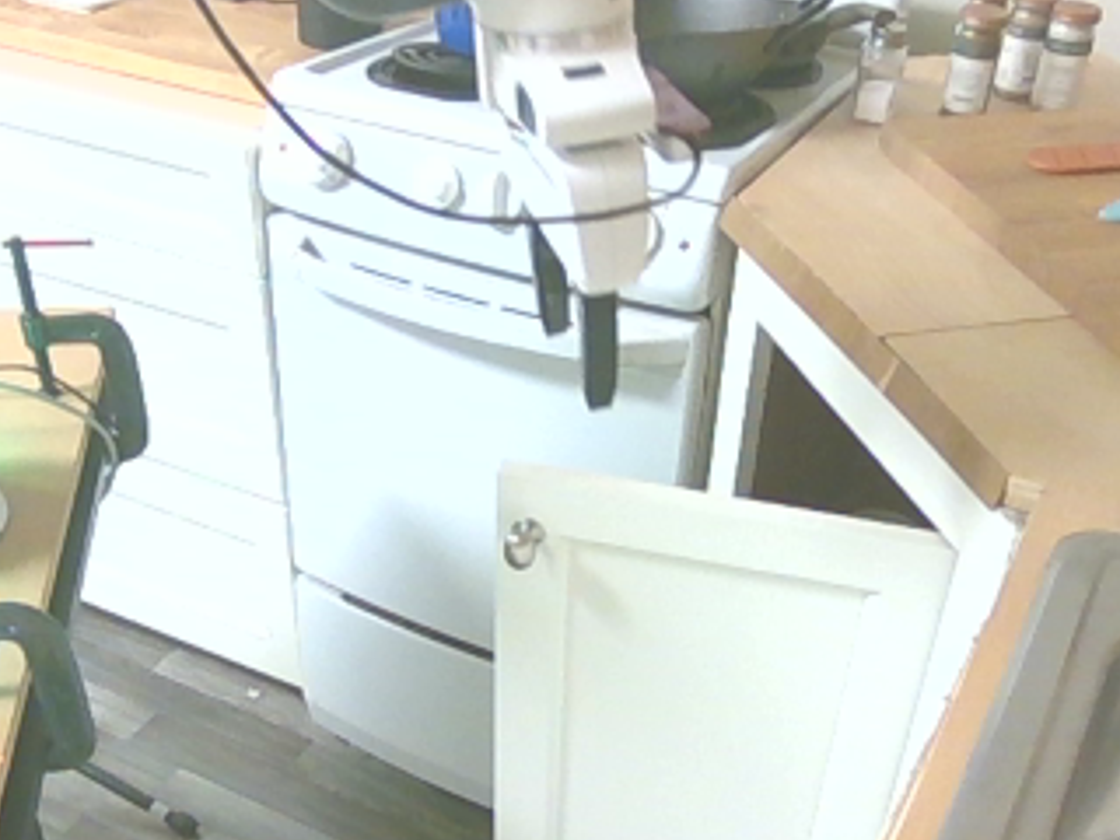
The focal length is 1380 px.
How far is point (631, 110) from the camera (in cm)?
71.0
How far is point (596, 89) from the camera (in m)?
0.713
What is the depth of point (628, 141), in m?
0.725
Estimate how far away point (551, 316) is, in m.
0.913
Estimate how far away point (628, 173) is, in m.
0.722
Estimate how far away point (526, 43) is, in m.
0.726
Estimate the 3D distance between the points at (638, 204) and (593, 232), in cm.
2.8
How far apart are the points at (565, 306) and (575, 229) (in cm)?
18.2
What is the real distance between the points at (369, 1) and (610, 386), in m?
0.264
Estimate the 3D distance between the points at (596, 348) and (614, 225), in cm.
10.7
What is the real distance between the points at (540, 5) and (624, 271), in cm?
14.2
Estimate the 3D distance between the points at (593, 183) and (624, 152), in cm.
2.4
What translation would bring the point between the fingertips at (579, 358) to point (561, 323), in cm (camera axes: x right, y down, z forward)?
-1.1, -2.8, 2.8
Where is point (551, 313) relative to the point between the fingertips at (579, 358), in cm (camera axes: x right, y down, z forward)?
-1.8, -3.3, 2.1
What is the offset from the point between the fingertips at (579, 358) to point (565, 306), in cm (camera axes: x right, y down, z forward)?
-0.9, -3.8, 2.1
